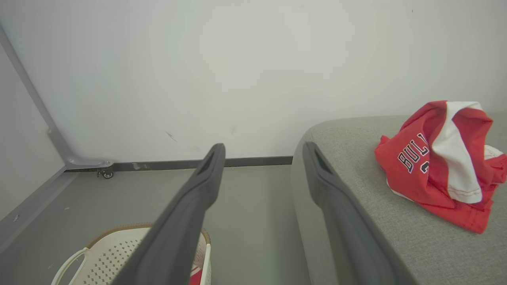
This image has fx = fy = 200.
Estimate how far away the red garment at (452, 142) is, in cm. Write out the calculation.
True span ≈ 12.9 cm
Opposite edges: (421, 205), (473, 102)
Span in pixels = √((473 − 421)² + (205 − 102)²) = 115 px
Depth = focal length × true span / span in pixels = 200 × 12.9 / 115 = 22.4 cm
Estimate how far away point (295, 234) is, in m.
0.615
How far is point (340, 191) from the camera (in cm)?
7.8
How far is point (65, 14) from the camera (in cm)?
59.8
